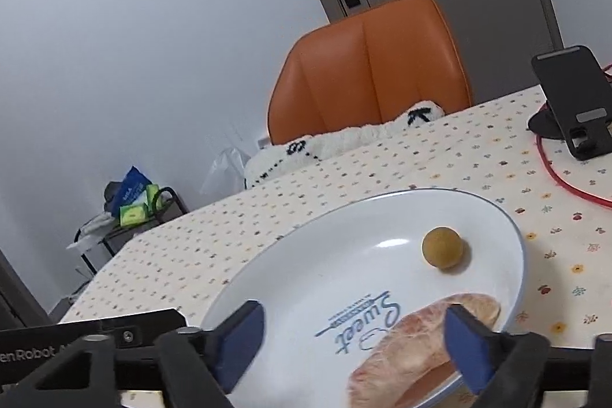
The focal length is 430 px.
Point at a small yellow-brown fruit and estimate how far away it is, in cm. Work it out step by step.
Pixel: (443, 246)
Opposite edges: (427, 233), (458, 263)
Apparent span = √((458 - 427)² + (263 - 233)²) = 43 px
Real span ≈ 2.7 cm
Depth = focal length × real span / apparent span = 430 × 2.7 / 43 = 27.0 cm
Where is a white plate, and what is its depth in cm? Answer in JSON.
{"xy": [360, 254], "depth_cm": 31.9}
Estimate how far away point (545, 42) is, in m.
1.604
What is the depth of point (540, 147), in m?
0.371
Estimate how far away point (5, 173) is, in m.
1.996
